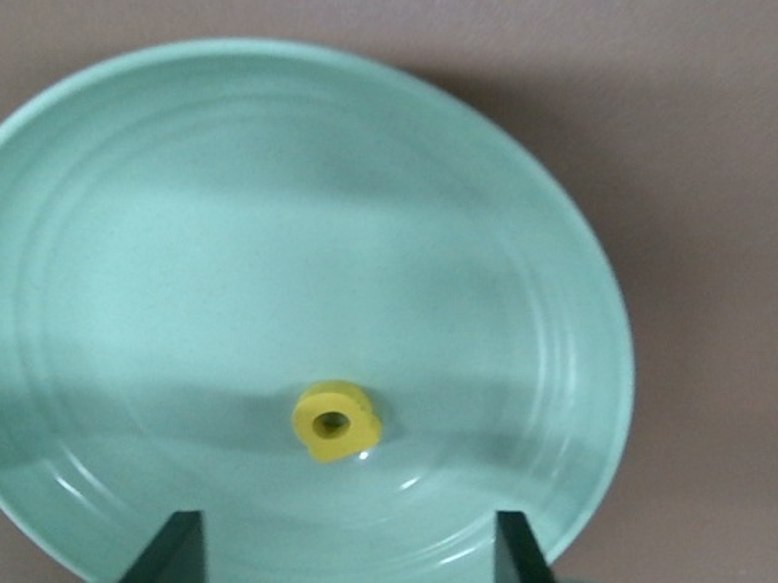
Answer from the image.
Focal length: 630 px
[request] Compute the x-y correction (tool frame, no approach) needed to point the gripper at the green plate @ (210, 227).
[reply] left: 0.041m / up: 0.081m
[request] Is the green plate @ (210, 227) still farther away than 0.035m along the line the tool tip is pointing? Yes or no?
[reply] no
